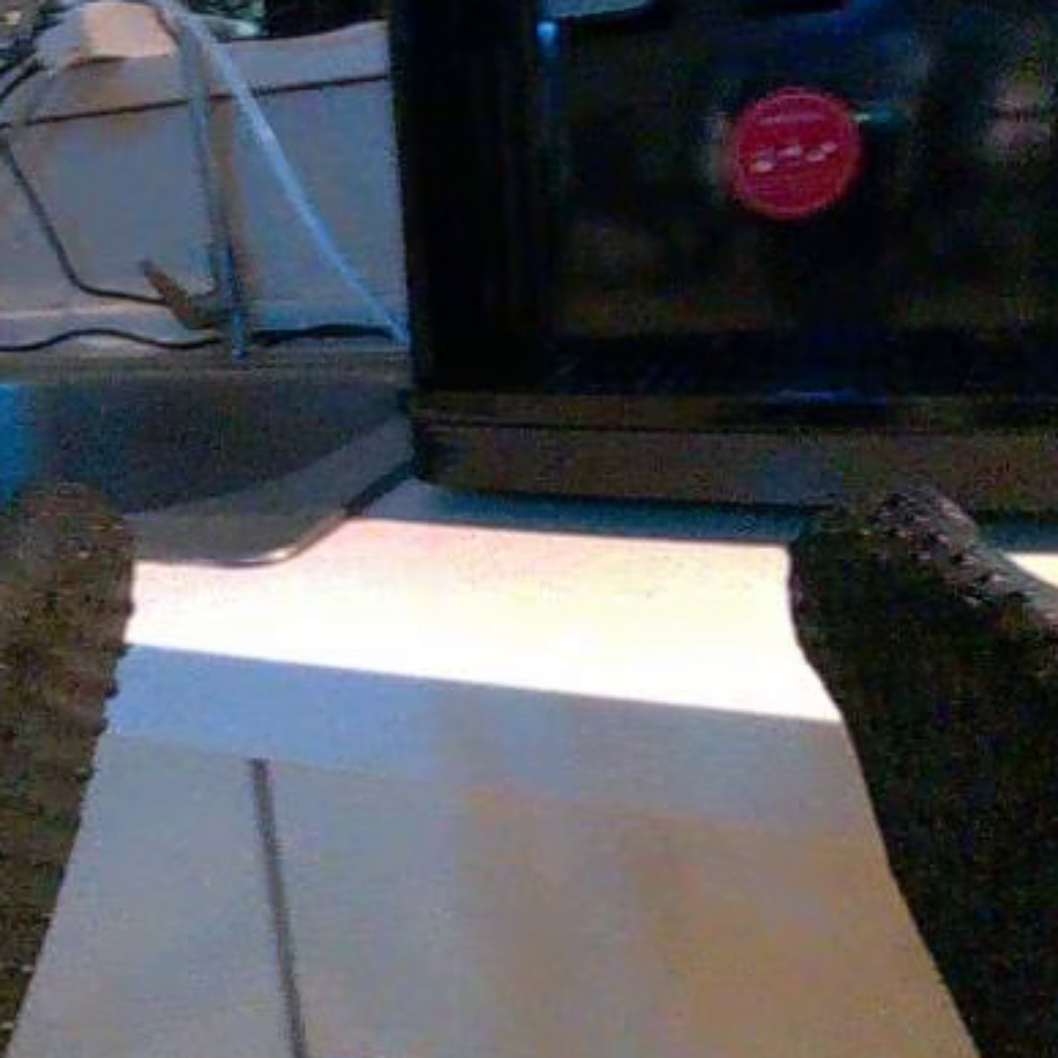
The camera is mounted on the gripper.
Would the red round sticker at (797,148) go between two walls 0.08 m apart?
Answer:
Yep
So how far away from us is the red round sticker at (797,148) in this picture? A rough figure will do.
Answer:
Its depth is about 16 in.
